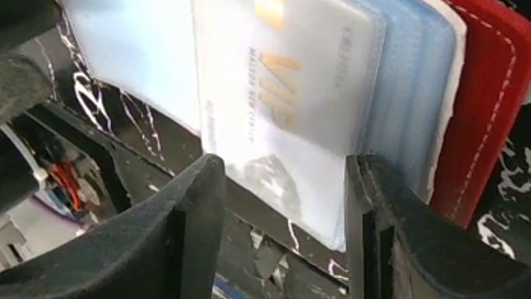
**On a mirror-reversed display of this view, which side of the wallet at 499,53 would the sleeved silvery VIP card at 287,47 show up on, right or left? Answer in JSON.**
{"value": "right"}

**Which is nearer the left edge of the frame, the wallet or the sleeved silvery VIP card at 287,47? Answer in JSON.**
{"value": "the sleeved silvery VIP card"}

